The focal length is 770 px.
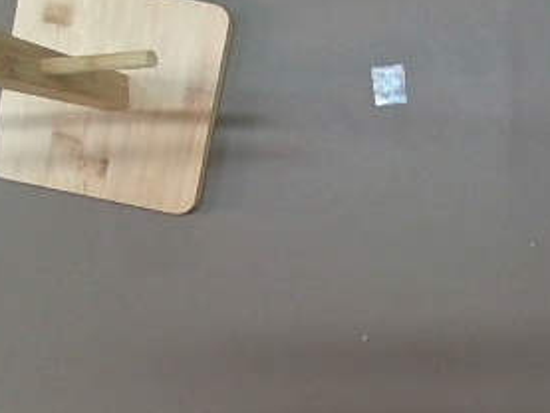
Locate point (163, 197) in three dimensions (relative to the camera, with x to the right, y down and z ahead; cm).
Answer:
(-8.1, -0.6, 60.8)

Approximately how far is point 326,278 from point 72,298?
0.199 meters

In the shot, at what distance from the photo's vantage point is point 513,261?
56.0 cm

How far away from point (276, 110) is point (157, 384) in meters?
0.231

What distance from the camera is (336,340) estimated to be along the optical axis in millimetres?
590

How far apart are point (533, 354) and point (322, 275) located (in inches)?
6.76

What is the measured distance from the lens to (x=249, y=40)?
1.964ft

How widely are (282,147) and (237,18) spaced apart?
0.103m

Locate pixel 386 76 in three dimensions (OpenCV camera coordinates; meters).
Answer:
(0.084, -0.098, 0.577)

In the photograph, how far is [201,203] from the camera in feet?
2.000

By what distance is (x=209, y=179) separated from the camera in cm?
60.8

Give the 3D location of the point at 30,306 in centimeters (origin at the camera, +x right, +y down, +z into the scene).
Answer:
(-18.5, 7.8, 64.0)

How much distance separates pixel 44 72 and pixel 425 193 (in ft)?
0.886

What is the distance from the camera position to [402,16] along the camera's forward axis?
574mm

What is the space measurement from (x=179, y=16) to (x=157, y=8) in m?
0.018

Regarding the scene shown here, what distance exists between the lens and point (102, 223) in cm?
62.7

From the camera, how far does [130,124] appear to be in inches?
24.07

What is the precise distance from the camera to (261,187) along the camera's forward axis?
60.0cm
